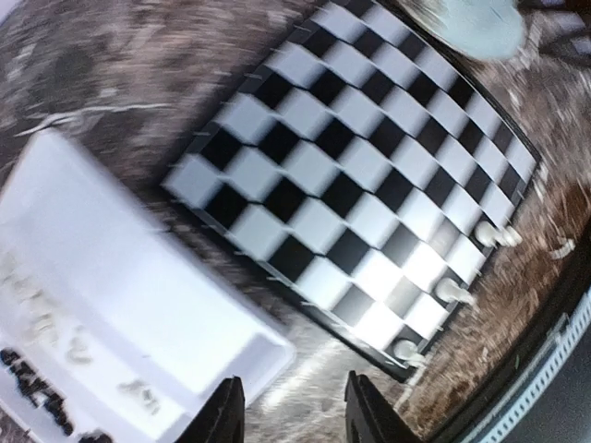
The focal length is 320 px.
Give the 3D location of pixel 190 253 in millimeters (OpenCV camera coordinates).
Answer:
(-78, 25, 248)

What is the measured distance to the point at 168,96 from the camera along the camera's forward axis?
247mm

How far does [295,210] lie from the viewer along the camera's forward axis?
24.1cm

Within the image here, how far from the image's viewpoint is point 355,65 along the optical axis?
24.3cm

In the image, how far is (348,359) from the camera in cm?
26.3

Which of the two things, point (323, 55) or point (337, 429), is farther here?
point (337, 429)

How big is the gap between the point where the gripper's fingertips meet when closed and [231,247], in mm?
156

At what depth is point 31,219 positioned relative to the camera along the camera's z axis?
0.762 ft

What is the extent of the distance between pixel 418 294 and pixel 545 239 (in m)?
0.193

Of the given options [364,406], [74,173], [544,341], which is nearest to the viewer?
[364,406]

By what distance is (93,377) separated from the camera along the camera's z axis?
0.783 ft

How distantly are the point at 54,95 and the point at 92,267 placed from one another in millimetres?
174

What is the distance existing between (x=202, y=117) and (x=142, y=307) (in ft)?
0.541

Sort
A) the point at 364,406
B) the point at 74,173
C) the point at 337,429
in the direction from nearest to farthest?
1. the point at 364,406
2. the point at 74,173
3. the point at 337,429

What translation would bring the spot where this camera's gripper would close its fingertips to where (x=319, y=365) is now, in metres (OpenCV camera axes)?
(0.026, 0.073, 0.169)

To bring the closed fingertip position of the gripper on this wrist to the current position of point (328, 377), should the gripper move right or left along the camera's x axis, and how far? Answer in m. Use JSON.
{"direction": "right", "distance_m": 0.034}

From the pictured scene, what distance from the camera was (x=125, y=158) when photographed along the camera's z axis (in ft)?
0.801

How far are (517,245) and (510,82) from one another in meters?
0.186

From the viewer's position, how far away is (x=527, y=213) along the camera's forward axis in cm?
27.9

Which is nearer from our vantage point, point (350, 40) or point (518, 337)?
point (350, 40)

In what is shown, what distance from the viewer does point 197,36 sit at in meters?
0.247

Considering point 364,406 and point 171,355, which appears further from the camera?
point 171,355

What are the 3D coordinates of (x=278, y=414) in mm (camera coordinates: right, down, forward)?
(-8, 179, 259)

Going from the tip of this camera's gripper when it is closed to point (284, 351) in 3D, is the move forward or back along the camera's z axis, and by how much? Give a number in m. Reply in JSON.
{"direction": "forward", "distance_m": 0.125}

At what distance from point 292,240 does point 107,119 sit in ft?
0.641

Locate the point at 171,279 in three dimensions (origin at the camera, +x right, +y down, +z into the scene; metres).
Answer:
(-0.095, 0.046, 0.246)

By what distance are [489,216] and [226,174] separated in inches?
9.37
